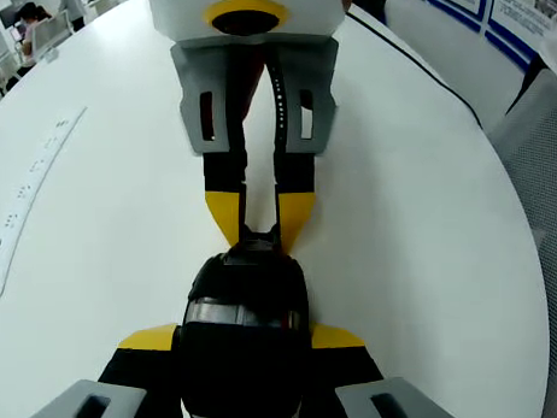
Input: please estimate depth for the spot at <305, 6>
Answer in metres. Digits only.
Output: 0.065
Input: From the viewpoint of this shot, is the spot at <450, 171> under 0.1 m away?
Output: No.
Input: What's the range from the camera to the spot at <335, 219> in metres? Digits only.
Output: 0.188
